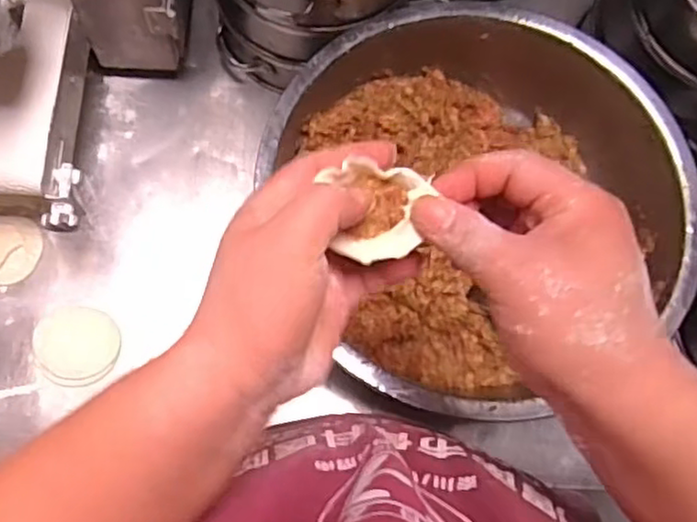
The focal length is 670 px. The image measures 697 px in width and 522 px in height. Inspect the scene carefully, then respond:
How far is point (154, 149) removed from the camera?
2.149 ft

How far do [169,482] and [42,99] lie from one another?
396 millimetres

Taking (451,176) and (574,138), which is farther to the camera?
(574,138)

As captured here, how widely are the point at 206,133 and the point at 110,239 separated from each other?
5.73 inches

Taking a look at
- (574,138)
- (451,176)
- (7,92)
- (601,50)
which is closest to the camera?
(451,176)

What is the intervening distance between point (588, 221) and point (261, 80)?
1.540 feet

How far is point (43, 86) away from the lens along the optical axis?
1.769ft

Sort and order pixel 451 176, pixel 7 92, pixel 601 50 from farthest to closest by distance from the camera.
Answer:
pixel 601 50 → pixel 7 92 → pixel 451 176

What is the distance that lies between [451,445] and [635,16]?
0.446 meters

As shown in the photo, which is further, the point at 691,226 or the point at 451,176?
the point at 691,226

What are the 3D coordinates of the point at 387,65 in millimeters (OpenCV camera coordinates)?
(33, -185, 632)

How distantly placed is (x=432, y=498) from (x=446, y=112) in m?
0.394

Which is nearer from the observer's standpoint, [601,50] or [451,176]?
[451,176]

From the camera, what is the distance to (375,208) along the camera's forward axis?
12.75 inches

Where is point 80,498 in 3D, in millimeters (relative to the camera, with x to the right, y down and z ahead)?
(-110, 97, 264)

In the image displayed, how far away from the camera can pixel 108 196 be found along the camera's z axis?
0.638 meters

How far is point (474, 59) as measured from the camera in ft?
2.137

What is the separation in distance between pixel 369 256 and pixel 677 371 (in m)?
0.129

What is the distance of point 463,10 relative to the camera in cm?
58.8

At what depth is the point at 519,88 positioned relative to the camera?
0.671 meters

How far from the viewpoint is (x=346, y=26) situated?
57.2cm

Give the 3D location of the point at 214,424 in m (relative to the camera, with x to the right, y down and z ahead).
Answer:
(-0.056, 0.066, 0.272)

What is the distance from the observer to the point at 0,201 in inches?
25.12
